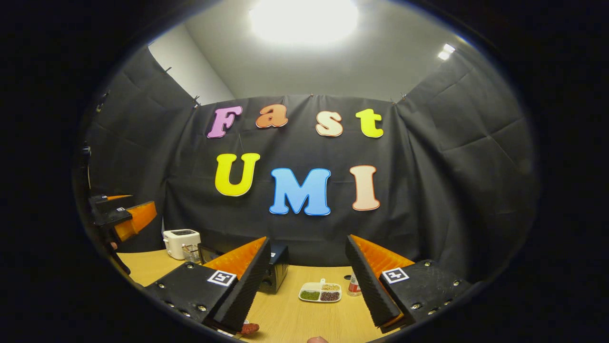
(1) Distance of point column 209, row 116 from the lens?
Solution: 1.039 m
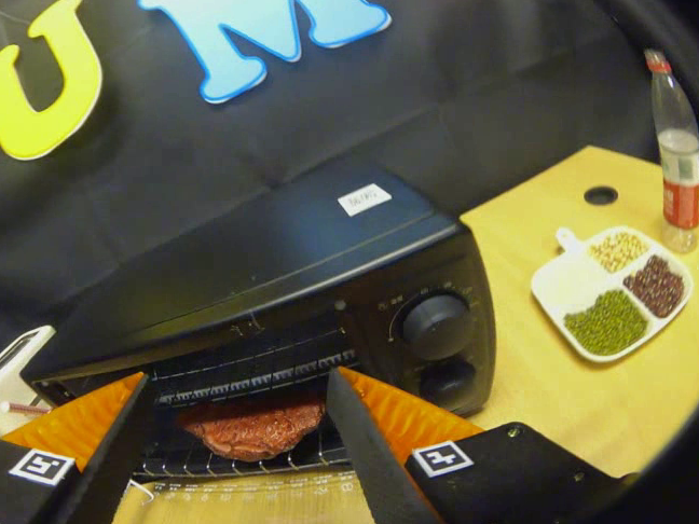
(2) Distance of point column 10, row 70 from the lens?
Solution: 0.298 m
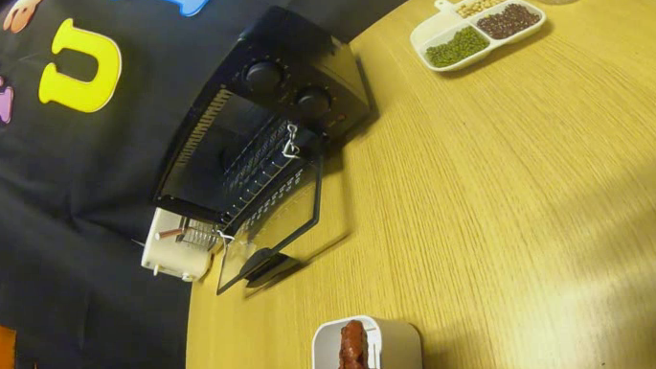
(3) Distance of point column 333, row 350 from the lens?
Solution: 0.185 m
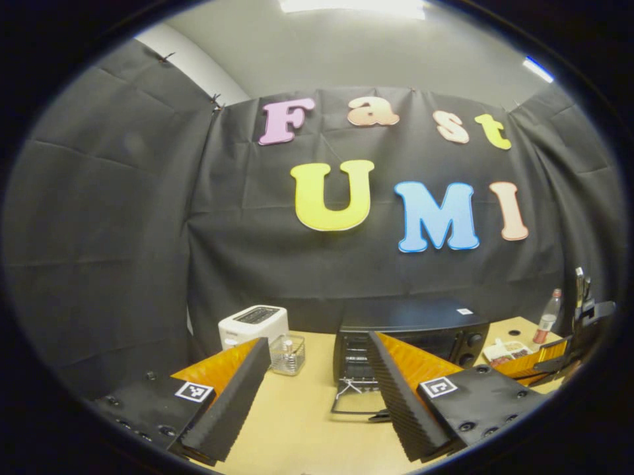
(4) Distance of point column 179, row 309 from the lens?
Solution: 0.737 m
